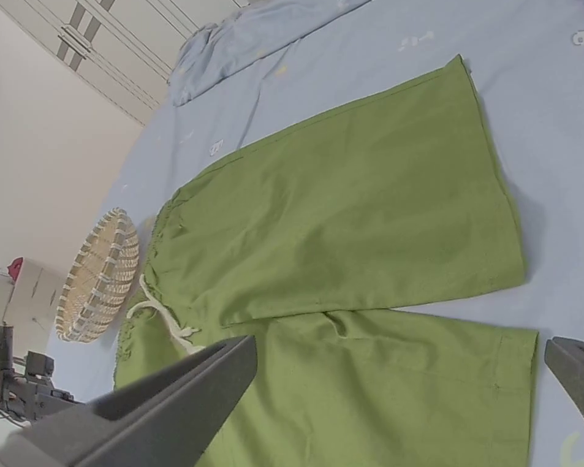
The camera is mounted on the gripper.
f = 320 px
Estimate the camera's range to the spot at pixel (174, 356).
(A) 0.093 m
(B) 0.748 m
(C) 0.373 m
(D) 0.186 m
(C)
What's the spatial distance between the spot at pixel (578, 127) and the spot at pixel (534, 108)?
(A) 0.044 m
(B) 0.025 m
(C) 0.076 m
(A)
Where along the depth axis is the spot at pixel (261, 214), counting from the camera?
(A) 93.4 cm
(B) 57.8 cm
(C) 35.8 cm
(C)
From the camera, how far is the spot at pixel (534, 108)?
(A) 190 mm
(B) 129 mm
(A)
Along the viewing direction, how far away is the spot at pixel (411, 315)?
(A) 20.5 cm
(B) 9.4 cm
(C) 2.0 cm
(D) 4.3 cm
(A)
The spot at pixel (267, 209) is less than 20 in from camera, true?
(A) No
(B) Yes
(B)
